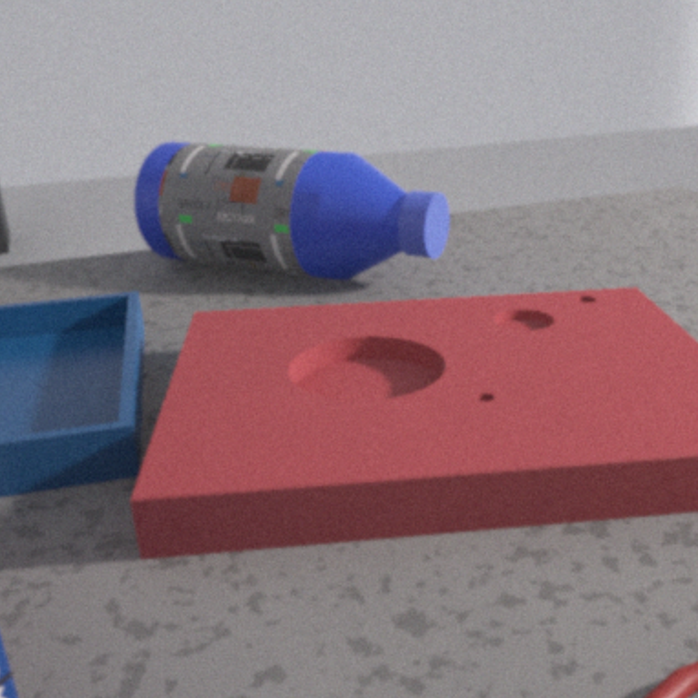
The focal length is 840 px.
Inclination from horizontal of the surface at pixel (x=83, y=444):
90 degrees
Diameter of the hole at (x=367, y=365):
51 mm
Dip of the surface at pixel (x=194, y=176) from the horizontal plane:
49 degrees
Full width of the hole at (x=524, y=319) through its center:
22 mm
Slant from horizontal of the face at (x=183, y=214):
86 degrees
